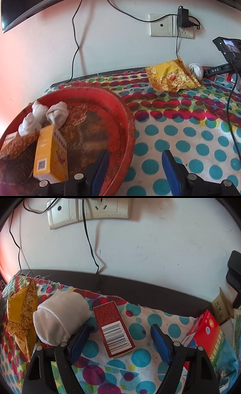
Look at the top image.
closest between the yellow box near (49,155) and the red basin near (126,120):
The yellow box.
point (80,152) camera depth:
189 millimeters.
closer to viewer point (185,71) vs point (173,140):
Point (173,140).
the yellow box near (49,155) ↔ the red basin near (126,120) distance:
125 millimeters.
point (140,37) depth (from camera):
410 millimeters.
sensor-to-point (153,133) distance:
202 millimeters.
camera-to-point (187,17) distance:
310 millimeters.
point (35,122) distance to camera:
221 millimeters.
